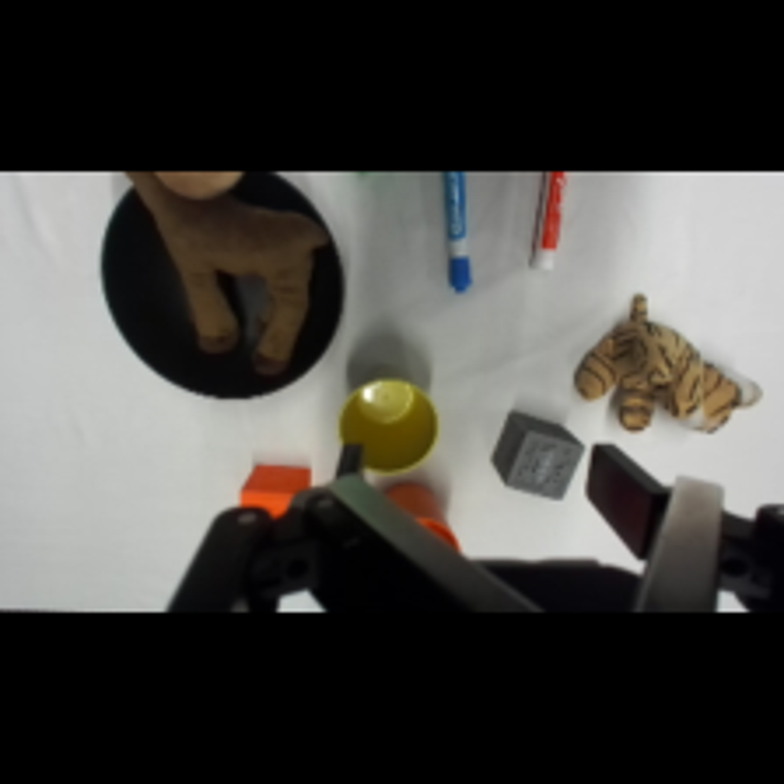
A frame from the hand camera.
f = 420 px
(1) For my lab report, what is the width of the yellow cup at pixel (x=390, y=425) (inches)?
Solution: 3.4
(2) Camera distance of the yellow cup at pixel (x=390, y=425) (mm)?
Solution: 409
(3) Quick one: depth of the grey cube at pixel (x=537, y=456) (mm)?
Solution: 378
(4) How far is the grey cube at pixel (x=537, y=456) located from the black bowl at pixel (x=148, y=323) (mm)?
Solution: 355
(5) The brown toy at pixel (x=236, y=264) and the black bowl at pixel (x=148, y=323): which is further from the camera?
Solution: black bowl
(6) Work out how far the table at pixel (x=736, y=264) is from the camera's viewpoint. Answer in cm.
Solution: 38.5
